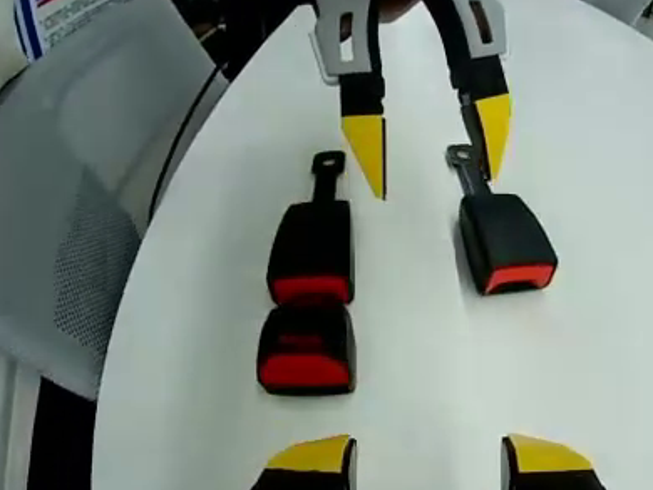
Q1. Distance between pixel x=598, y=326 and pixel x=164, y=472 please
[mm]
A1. 289 mm.

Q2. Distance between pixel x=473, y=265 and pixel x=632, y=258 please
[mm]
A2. 148 mm.

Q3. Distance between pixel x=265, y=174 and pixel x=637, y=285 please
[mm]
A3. 326 mm.

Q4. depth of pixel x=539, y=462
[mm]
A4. 69 mm.

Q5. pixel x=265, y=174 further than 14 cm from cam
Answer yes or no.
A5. Yes.

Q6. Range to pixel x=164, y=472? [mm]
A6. 163 mm.

